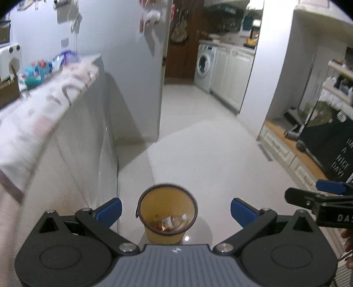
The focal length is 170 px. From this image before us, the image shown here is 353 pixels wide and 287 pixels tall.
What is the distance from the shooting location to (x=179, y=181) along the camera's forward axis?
110.3 centimetres

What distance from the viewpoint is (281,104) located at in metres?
1.365

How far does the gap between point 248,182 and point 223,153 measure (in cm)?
35.1

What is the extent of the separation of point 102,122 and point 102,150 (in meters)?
0.134

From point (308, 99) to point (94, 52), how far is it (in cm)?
207.9

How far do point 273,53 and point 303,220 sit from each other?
172.8 centimetres

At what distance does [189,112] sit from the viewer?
6.303ft

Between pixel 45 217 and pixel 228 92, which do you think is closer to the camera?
pixel 45 217

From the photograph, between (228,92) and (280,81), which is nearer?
(280,81)

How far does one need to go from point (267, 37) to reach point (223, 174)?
1.458m

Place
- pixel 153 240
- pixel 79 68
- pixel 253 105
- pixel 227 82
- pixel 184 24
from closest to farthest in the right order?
1. pixel 79 68
2. pixel 153 240
3. pixel 253 105
4. pixel 227 82
5. pixel 184 24

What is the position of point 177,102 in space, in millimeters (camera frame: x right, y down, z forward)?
(6, -796, 2126)

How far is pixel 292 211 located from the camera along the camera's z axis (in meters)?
0.966

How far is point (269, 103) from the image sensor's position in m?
1.364

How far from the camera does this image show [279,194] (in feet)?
3.555

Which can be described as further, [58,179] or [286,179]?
[286,179]

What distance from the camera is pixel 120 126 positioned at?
1.211m

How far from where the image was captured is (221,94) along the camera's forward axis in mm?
2217

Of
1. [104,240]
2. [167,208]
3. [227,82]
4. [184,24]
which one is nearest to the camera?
[104,240]

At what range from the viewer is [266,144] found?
4.925 feet

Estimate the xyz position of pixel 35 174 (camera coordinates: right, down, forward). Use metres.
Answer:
(-0.157, 0.015, 0.133)

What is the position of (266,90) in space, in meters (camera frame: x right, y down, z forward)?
(0.899, -0.708, 1.367)

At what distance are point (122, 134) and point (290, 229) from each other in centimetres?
132.4
